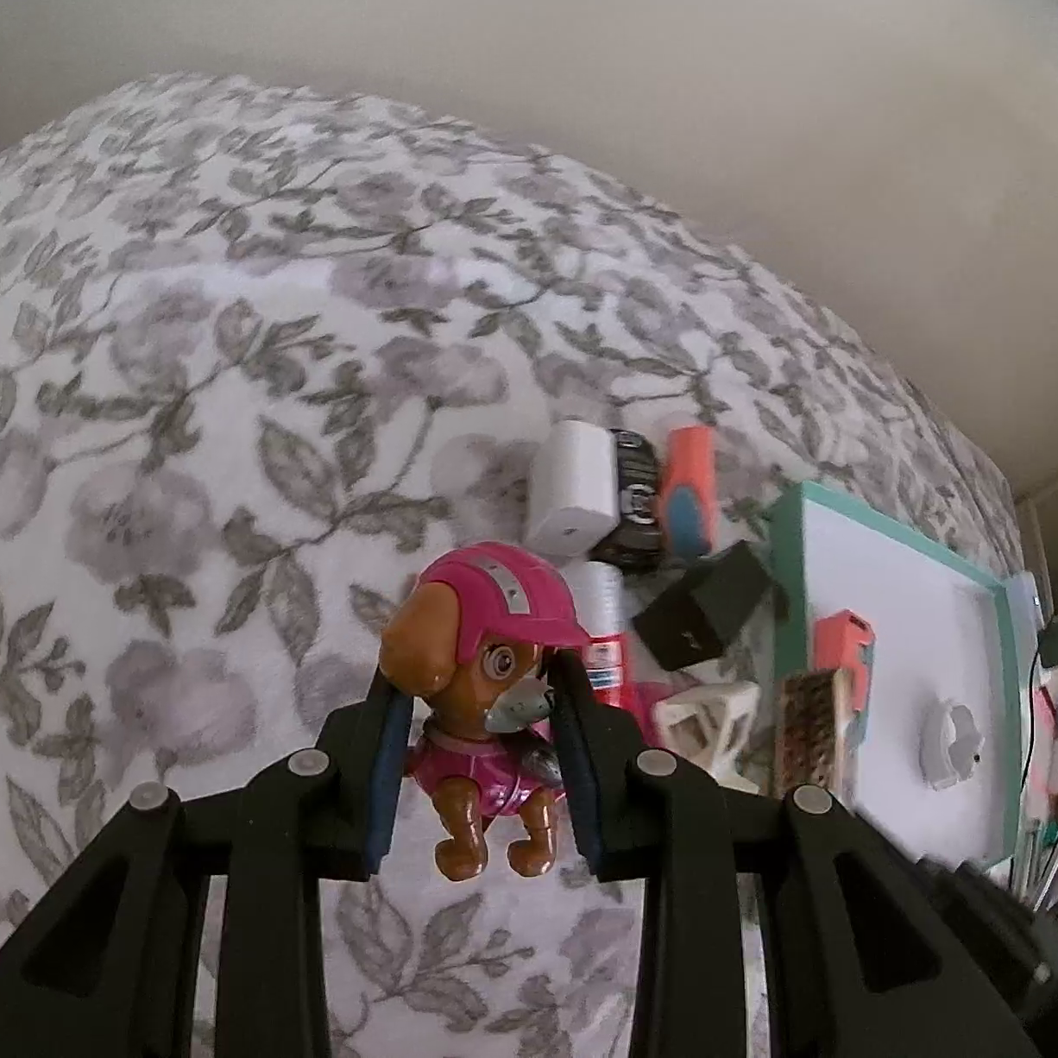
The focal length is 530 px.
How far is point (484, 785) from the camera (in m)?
0.107
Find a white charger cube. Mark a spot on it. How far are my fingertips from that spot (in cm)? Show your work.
Where the fingertips would meet: at (473, 667), depth ≈ 13.1 cm
White charger cube: at (570, 510), depth ≈ 19.7 cm
Ahead = object depth - fingertip depth = 19.7 - 13.1 = 6.6 cm
Right of the fingertips ≈ 3.6 cm
Down from the fingertips ≈ -4.2 cm
Distance = sqrt(ahead^2 + right^2 + down^2) = sqrt(6.6^2 + 3.6^2 + (-4.2)^2) = 8.6 cm
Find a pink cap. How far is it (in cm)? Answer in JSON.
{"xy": [513, 596], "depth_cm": 10.4}
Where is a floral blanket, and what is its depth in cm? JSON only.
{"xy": [139, 432], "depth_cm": 20.9}
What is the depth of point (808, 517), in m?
0.269
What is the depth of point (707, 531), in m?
0.207
